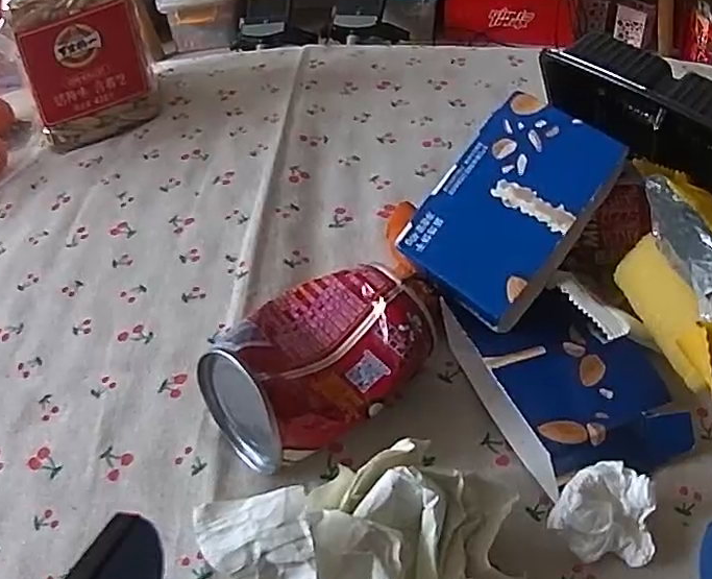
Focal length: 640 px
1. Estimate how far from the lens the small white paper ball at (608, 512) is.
7.8 in
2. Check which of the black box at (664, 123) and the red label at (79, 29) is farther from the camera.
The red label
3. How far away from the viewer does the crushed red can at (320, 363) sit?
9.6 in
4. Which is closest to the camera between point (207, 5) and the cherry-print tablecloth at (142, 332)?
The cherry-print tablecloth at (142, 332)
